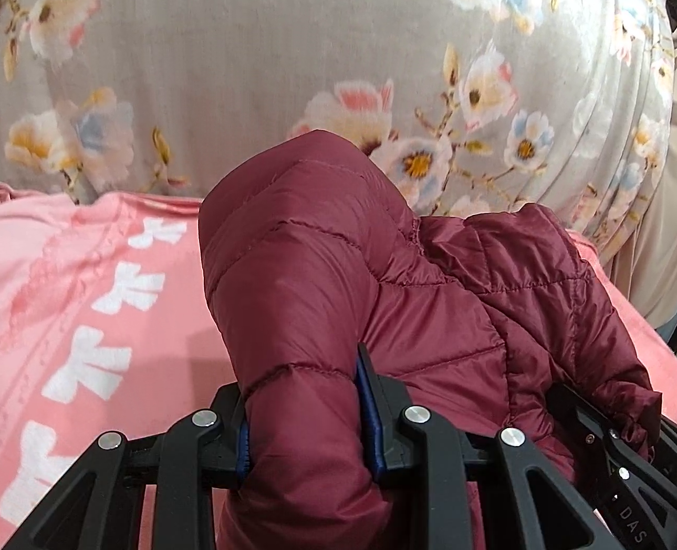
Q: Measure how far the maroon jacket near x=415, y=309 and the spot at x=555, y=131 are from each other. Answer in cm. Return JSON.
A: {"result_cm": 76.3}
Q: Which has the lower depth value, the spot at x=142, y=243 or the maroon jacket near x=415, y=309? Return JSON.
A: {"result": "maroon jacket near x=415, y=309"}
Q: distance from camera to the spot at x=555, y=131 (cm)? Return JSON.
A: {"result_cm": 60.4}
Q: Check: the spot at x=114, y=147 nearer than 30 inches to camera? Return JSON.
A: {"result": true}
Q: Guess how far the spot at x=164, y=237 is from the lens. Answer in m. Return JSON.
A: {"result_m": 0.482}
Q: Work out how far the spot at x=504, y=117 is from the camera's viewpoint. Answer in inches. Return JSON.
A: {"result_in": 22.5}
